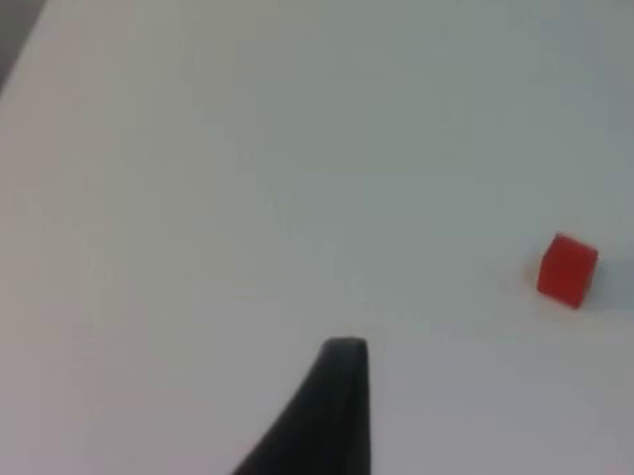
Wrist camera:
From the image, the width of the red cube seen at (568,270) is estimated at 0.032 meters.
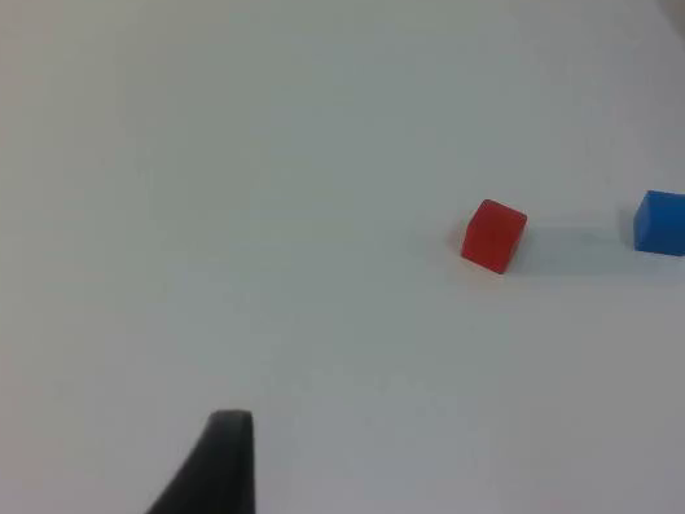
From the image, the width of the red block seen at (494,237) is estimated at 0.032 meters.
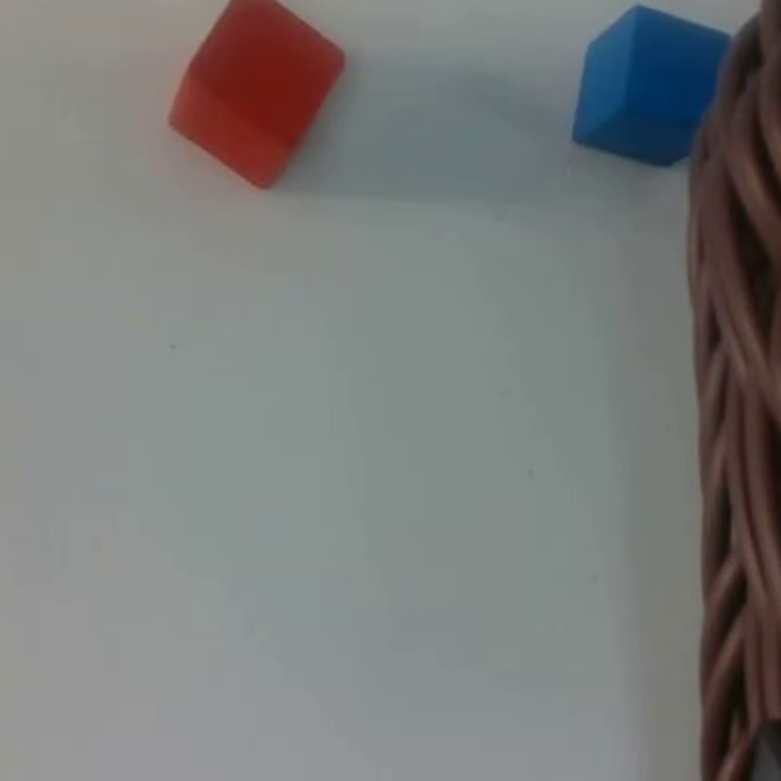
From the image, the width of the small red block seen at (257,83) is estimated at 0.030 meters.
